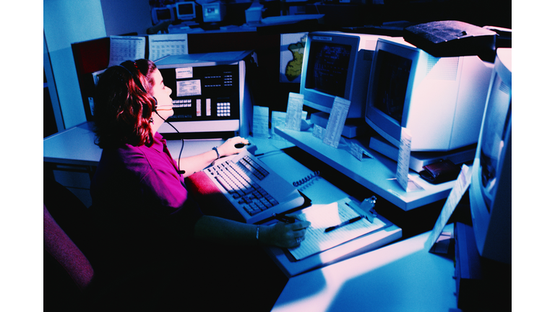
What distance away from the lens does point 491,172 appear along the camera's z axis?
0.64 m

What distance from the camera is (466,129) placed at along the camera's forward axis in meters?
1.04

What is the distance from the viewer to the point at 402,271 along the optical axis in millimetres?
856

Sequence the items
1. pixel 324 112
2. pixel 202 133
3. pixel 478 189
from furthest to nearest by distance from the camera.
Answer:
pixel 202 133, pixel 324 112, pixel 478 189

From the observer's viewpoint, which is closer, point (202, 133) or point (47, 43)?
point (202, 133)

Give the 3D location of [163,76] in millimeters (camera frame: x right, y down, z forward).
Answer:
(-637, -447, 1738)

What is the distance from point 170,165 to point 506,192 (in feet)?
3.38

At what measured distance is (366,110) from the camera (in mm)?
1333

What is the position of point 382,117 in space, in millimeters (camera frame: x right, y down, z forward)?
(401, -147, 1185)

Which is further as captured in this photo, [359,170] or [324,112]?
[324,112]

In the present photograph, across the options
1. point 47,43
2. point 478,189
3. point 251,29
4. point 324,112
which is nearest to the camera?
point 478,189

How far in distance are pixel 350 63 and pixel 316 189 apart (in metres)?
0.55

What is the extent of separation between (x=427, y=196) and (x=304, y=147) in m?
0.57

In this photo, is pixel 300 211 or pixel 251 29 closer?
pixel 300 211

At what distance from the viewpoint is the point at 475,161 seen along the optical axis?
0.80 meters

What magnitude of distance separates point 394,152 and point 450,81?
301 millimetres

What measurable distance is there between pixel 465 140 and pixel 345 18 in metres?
2.08

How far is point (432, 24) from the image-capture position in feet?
3.49

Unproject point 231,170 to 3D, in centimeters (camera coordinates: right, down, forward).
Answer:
(-20, 6, 132)

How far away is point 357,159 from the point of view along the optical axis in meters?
1.20

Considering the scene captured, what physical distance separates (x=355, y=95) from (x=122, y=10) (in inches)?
157

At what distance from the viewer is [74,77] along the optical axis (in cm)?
349

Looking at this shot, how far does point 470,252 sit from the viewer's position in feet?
2.49
